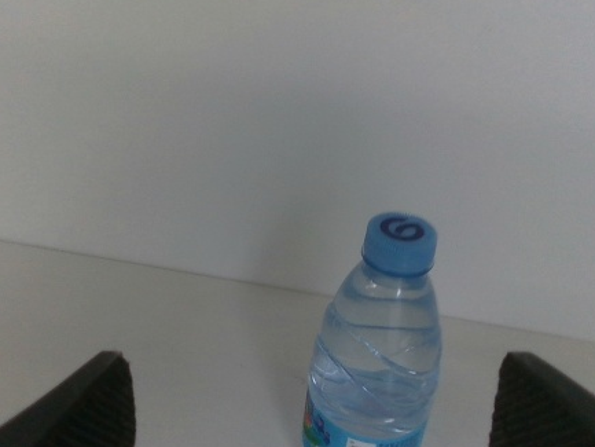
Query: Distance of the bottle at (378, 352) relative to the spot at pixel (33, 318), in millimeters? Roughly is fine.
Result: 262
Query: Distance of the spot at pixel (296, 366) relative to the spot at pixel (36, 288), in millimeters? Roughly is fine.
Result: 205
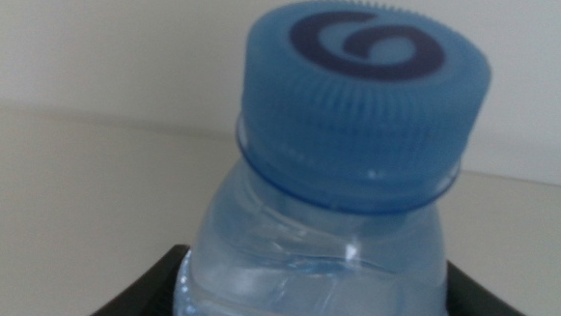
Query: Distance of the blue cap at (363, 90) relative to the spot at pixel (337, 220), in millimeters? Roughly is fine.
Result: 82
Query: Distance of the spot at pixel (9, 40) relative to the spot at pixel (113, 14), in millimeters? Roughly is fine.
Result: 72
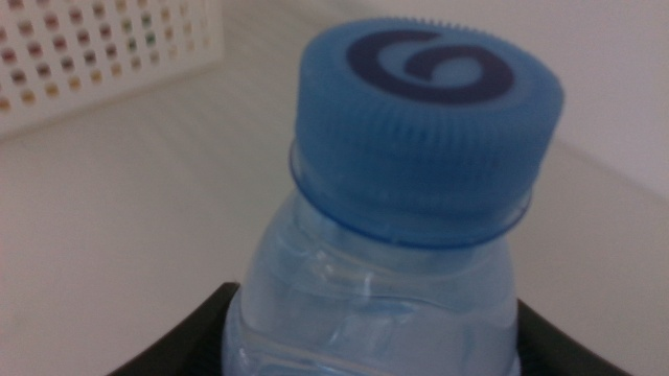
Query: Distance of the dustbin at (105, 52) relative to the bottle at (402, 198), in millimeters? Roughly is fine.
Result: 237
Query: Distance of the spot at pixel (241, 77) relative to the spot at pixel (298, 59), in millimeters? Roughly is fine.
Result: 60
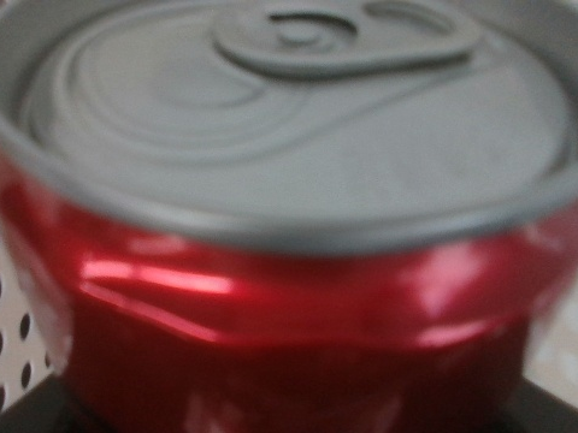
Query: Distance of the spot at pixel (131, 148) relative to the can at (277, 277), in millimeters? Roughly is fine.
Result: 68
Query: Distance of the spot at pixel (74, 51) relative to the spot at pixel (419, 171), in millimeters? Roughly is fine.
Result: 133
